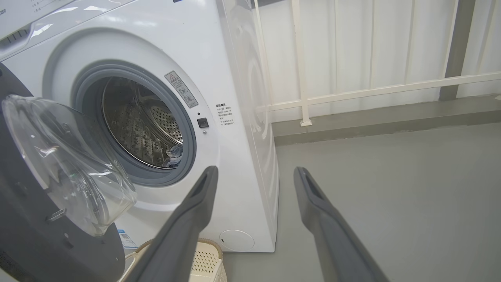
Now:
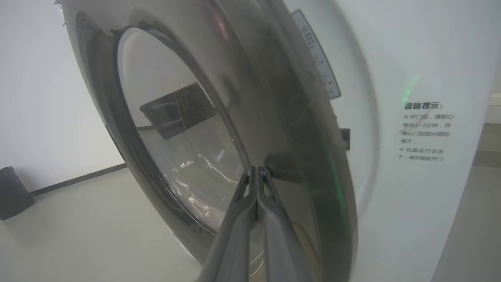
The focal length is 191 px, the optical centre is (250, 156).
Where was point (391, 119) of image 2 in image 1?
[216, 111]
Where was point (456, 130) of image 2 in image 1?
[233, 112]
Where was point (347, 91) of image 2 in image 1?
[200, 101]
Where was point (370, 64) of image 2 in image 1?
[204, 90]
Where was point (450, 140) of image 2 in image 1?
[232, 116]
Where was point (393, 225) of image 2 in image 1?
[232, 156]
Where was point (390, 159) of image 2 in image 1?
[221, 127]
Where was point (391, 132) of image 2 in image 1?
[218, 116]
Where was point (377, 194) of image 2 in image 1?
[223, 144]
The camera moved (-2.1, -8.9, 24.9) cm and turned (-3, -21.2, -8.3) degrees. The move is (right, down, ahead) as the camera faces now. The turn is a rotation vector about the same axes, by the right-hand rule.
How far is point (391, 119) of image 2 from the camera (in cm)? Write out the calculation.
Same point in image 1: (216, 111)
Lens distortion: small
With the camera's turn undone = (216, 111) rotated by (3, 21.2, 8.3) degrees = (295, 100)
Parallax in x = 295 - 391 = -96 px
Pixels from centre = 295 - 250 = 45 px
Depth = (focal length * move right - pixels from centre * move ahead) / parallax = (191 * (-2.1) - 45 * 24.9) / (-96) = (-401.1 - 1120.5) / (-96) = -1521.6 / (-96) = 15.8 cm
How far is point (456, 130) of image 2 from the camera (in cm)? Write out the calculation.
Same point in image 1: (233, 112)
Lens distortion: too large to triangulate
Depth by eye ~ 12.5 cm
